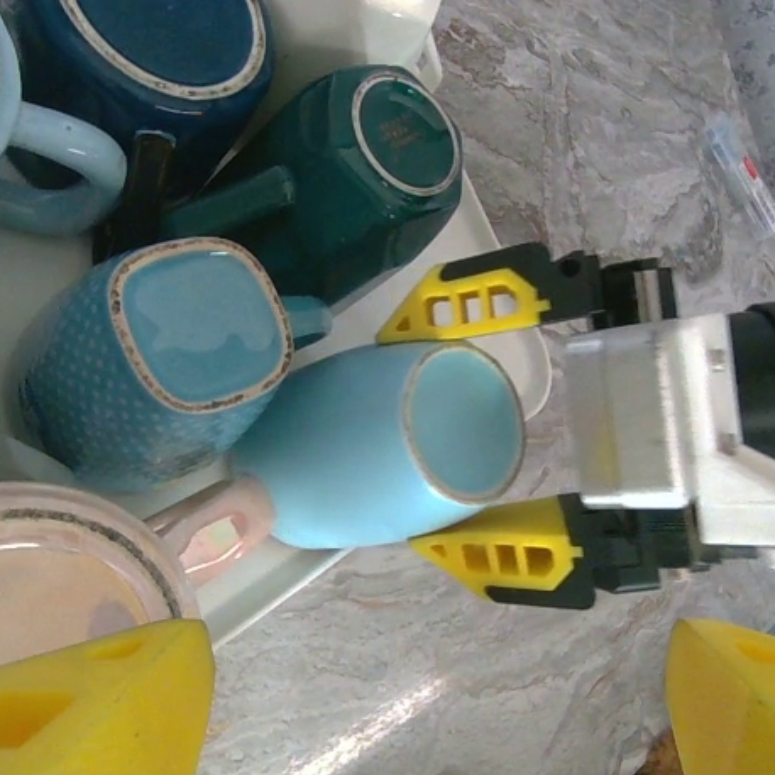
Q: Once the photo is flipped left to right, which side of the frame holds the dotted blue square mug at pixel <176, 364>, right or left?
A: Right
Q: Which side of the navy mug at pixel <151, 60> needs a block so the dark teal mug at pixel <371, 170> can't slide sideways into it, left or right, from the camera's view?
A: Right
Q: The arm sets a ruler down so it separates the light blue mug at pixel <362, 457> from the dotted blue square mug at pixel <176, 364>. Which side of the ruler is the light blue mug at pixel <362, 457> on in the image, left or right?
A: Right
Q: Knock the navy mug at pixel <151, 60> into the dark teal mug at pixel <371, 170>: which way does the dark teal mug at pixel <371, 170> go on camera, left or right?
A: Right
